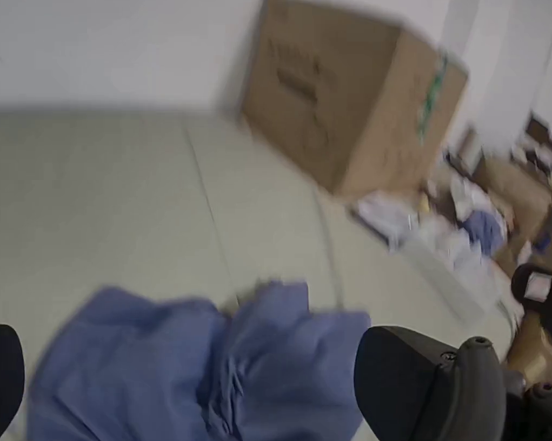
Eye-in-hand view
**In this picture, how far from the camera is the spot at (328, 62), in cm? Leave out the unit.**
81.1

**Is the spot at (448, 173) in front of the spot at (434, 147), as seen from the camera? Reply YES or NO.**
NO

**Need the farther of the spot at (185, 325) and the spot at (117, 385) from the camera.**
spot at (185, 325)

**At what distance from the camera does the spot at (417, 321) appear, in cm? Leave out the unit.**
59.5

**How much distance separates the camera from the spot at (369, 316), in cm? Leave out the unit.**
51.7

